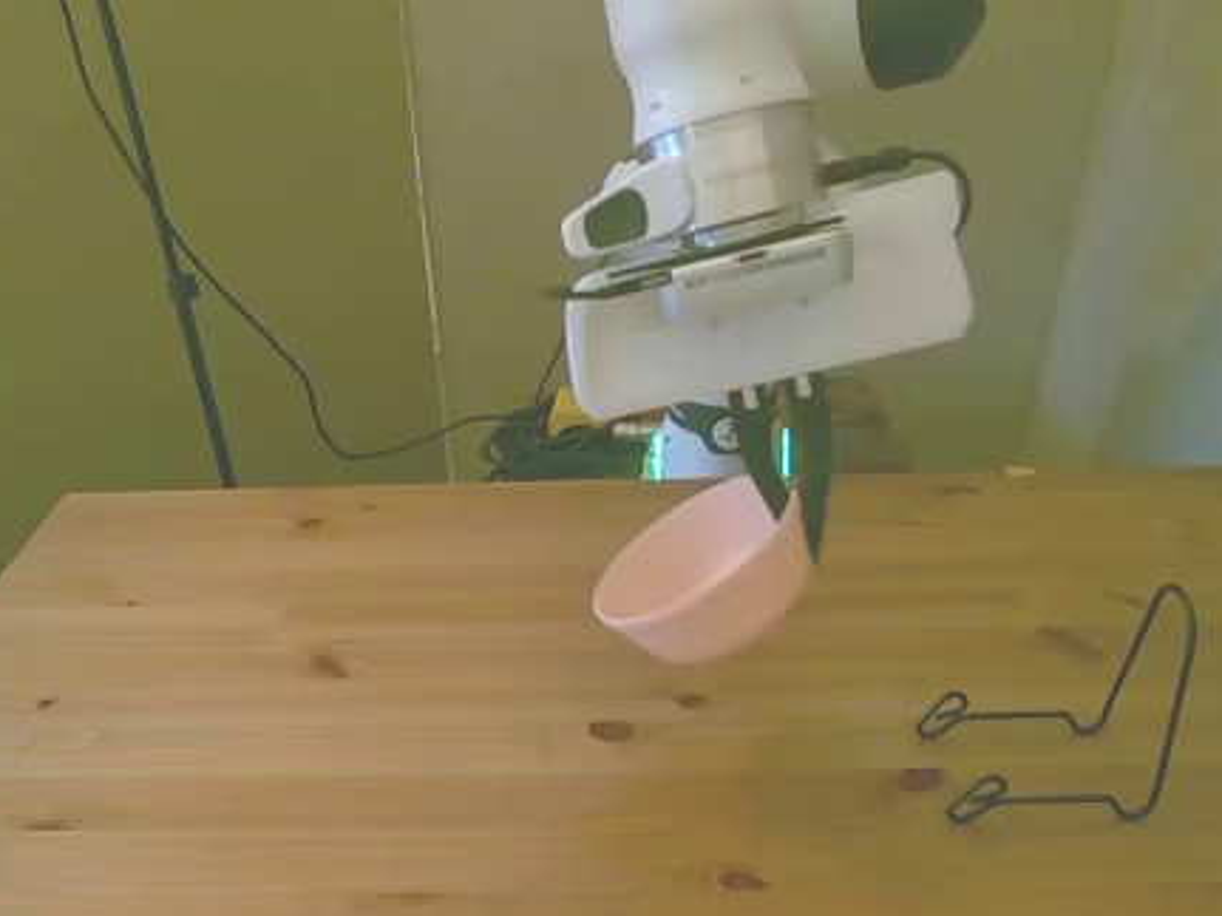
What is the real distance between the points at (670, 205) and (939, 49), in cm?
16.5
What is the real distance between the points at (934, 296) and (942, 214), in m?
0.04
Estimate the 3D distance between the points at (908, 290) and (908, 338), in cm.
2.3
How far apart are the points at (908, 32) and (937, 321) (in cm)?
14.3
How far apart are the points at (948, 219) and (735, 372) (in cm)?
12.1
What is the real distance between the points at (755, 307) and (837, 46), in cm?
14.0
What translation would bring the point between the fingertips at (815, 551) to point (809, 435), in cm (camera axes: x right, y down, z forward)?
-0.9, -5.9, -2.7
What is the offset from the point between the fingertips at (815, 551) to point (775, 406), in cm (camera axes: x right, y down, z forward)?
-2.7, -7.3, -2.8
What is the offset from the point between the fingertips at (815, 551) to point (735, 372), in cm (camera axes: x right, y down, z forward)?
-4.8, -8.9, -3.7
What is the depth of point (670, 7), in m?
0.50
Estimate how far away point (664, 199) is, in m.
0.53
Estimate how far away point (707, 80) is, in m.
0.51
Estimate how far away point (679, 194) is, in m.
0.52
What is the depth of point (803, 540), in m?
0.59
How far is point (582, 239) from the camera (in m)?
0.54
